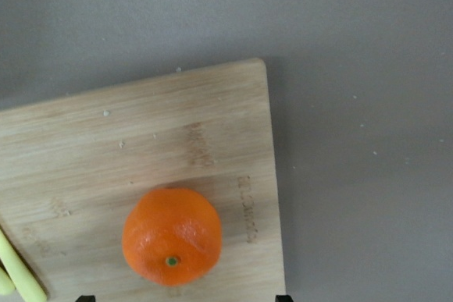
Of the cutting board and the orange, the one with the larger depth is the cutting board.
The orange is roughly 7 cm across.
